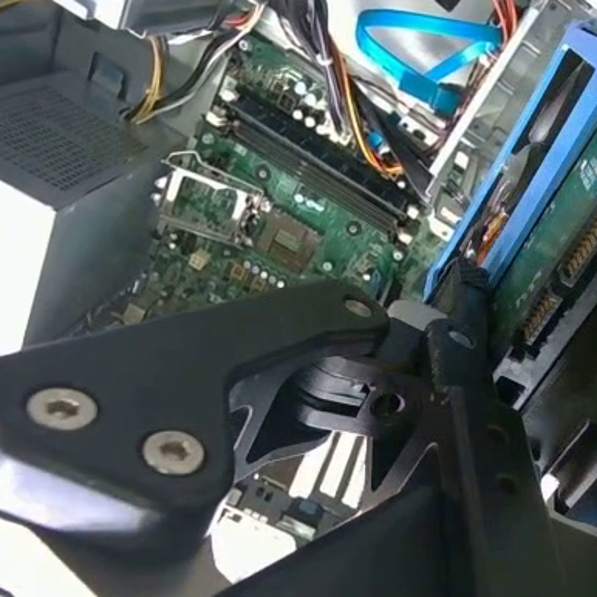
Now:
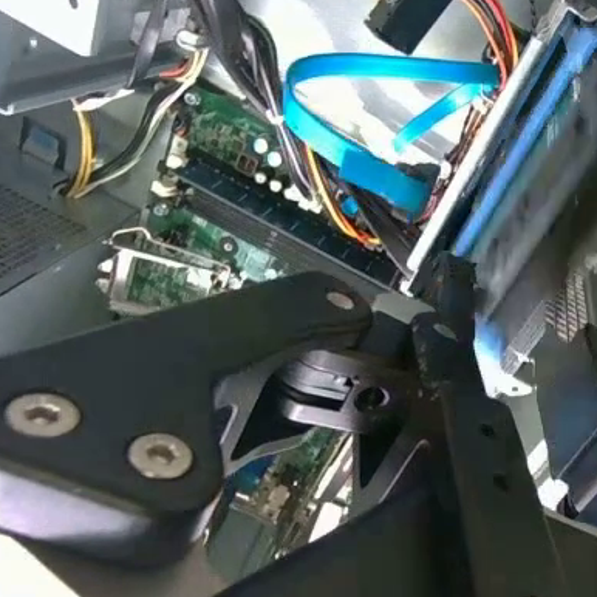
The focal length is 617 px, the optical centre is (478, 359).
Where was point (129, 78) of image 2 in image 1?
[211, 21]
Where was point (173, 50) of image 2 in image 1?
[239, 3]
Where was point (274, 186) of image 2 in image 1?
[309, 122]
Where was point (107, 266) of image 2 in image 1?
[162, 183]
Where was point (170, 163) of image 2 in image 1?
[225, 96]
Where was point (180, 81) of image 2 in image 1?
[239, 29]
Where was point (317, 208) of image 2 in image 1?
[346, 139]
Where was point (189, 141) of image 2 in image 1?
[238, 81]
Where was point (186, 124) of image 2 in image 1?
[239, 66]
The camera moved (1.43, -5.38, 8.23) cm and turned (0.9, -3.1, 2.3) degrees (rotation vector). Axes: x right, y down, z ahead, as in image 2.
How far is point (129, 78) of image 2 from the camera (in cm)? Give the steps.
Same point in image 1: (211, 21)
Lens distortion: small
With the camera's turn undone = (211, 21) rotated by (-0.9, 3.1, -2.3) degrees = (239, 51)
Disparity in x = 239 - 129 = 110 px
Pixels from centre = 239 - 478 = -239 px
Depth = (focal length * move right - pixels from centre * move ahead) / disparity = (617 * 1.43 - (-239) * 8.23) / 110 = (882.31 - (-1966.97)) / 110 = 2849.28 / 110 = 25.9 cm
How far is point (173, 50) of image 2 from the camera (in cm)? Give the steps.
Same point in image 1: (239, 3)
Lens distortion: small
With the camera's turn undone = (239, 3) rotated by (-0.9, 3.1, -2.3) degrees = (265, 32)
Disparity in x = 265 - 173 = 92 px
Pixels from centre = 265 - 478 = -213 px
Depth = (focal length * move right - pixels from centre * move ahead) / disparity = (617 * 1.43 - (-213) * 8.23) / 92 = (882.31 - (-1752.99)) / 92 = 2635.3 / 92 = 28.6 cm
